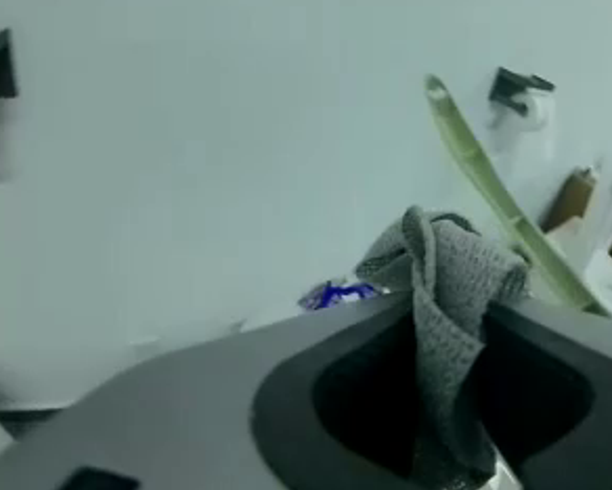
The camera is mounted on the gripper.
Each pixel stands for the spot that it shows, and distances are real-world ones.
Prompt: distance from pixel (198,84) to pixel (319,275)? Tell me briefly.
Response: They're about 23.6 inches apart.

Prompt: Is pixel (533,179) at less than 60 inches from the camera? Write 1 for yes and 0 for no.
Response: 1

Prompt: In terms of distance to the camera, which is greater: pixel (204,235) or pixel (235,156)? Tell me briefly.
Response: That's pixel (204,235).

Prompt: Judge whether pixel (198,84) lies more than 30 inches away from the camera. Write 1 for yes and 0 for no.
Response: 0

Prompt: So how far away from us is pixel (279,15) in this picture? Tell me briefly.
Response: Approximately 16.9 inches.

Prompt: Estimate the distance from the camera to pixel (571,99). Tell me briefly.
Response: About 31.6 inches.

